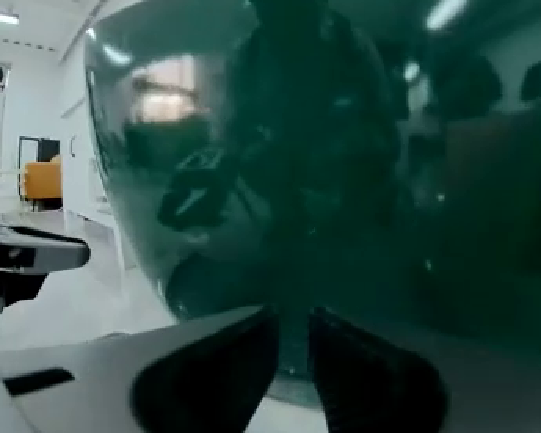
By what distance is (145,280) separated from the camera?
78.2cm

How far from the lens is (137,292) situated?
0.683m

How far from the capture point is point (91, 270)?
83.3 centimetres

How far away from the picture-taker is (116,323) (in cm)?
51.7

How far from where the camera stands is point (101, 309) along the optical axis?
1.867 ft

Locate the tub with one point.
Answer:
(414, 157)
